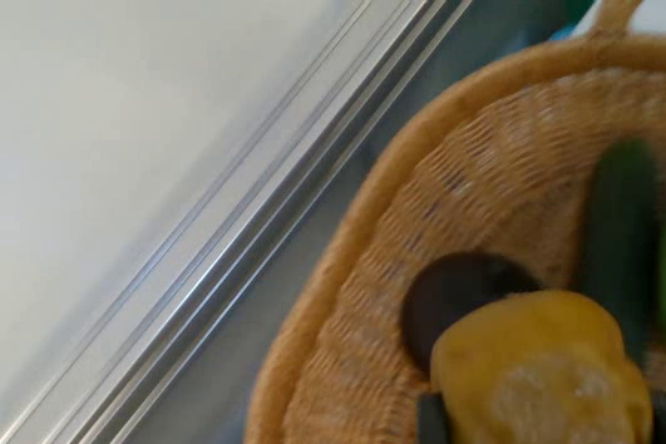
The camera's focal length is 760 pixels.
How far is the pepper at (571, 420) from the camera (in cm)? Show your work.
Actual size ≈ 4.2 cm
Endpoints: (451, 423), (651, 419)
Apparent size = √((651 - 451)² + (423 - 419)²) = 200 px
Depth = focal length × actual size / apparent size = 760 × 4.2 / 200 = 16.0 cm
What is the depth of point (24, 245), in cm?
55.4
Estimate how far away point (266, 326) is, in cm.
65.5
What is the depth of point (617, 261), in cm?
38.9
